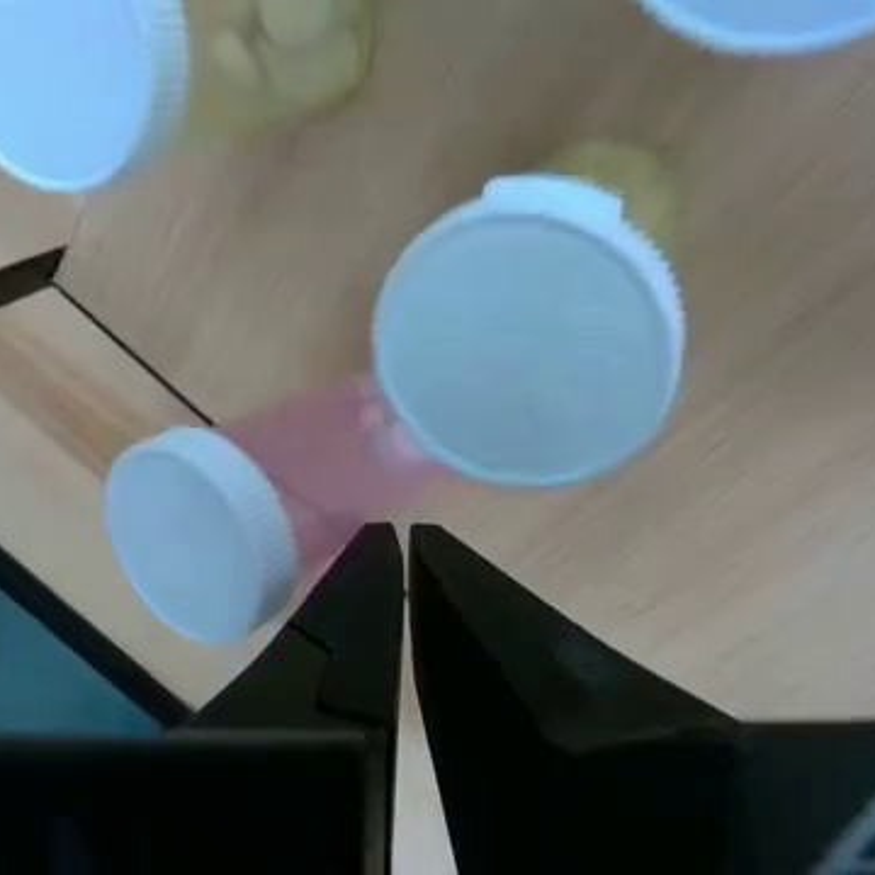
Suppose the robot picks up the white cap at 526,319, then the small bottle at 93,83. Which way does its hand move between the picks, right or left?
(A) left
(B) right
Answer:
A
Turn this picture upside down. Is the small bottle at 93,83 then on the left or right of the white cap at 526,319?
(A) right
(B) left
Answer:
A
